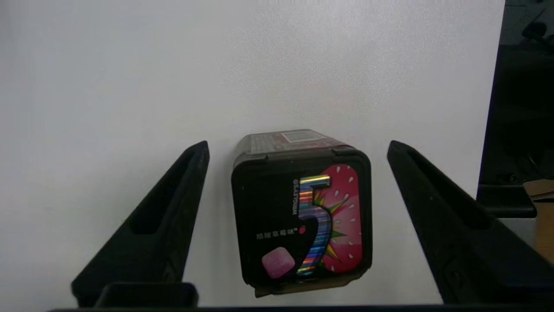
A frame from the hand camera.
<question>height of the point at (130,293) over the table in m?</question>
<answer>approximately 0.102 m</answer>
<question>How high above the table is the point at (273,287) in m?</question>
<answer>approximately 0.079 m</answer>
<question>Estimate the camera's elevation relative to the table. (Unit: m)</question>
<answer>approximately 0.157 m</answer>
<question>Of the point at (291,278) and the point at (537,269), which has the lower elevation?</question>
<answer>the point at (291,278)</answer>
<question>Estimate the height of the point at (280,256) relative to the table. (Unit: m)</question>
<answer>approximately 0.079 m</answer>
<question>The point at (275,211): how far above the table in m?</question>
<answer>approximately 0.079 m</answer>
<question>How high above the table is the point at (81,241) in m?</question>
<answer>approximately 0.000 m</answer>
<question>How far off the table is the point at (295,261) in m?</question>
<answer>approximately 0.079 m</answer>
